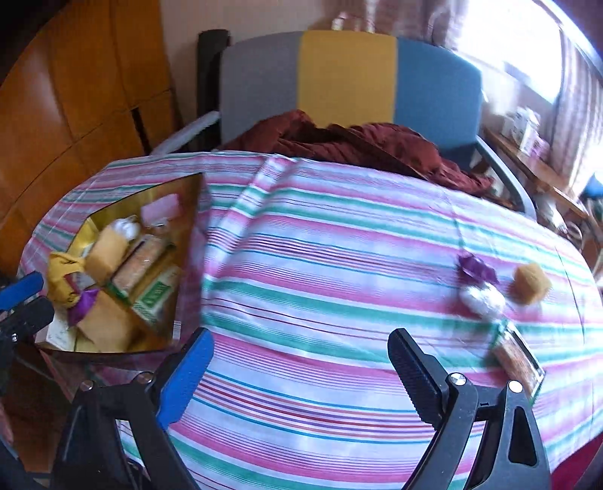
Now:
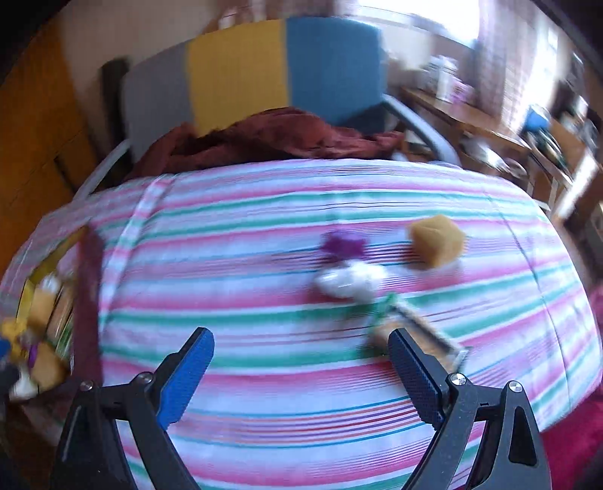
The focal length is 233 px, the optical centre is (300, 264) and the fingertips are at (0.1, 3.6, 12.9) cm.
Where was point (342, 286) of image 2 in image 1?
[483, 305]
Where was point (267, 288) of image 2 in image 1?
[417, 293]
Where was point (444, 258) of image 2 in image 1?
[534, 299]
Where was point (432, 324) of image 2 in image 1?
[529, 350]
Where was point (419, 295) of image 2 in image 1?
[517, 324]
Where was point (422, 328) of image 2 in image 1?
[525, 352]
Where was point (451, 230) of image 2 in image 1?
[543, 278]
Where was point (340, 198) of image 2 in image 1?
[462, 227]
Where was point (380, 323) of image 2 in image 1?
[500, 342]
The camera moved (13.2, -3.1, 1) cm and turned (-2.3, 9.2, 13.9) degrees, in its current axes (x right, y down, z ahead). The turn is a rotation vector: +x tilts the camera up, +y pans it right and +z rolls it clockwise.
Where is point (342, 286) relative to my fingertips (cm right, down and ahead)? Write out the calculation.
In image 1: (483, 305)
Lens distortion: too large to triangulate
Depth by eye ≈ 21.8 cm
Right of the camera ≈ 4.1 cm
Down from the camera ≈ 2.2 cm
Offset = (right, down, depth) − fingertips = (4.1, 2.2, 21.8) − (0.1, 3.6, 12.9) = (4.0, -1.4, 8.9) cm
If I closed now, would that point be between the fingertips? no
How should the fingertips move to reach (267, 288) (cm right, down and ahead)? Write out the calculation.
In image 1: (417, 293)
Lens distortion: too large to triangulate
Depth by eye ≈ 25.0 cm
Right of the camera = (x − centre x) × depth / focal length = (267 − 300) × 25.0 / 233 = -3.5 cm
Down from the camera = (y − centre y) × depth / focal length = (288 − 264) × 25.0 / 233 = 2.6 cm
Offset = (right, down, depth) − fingertips = (-3.5, 2.6, 25.0) − (0.1, 3.6, 12.9) = (-3.6, -1.0, 12.1) cm
If I closed now, would that point be between the fingertips? no
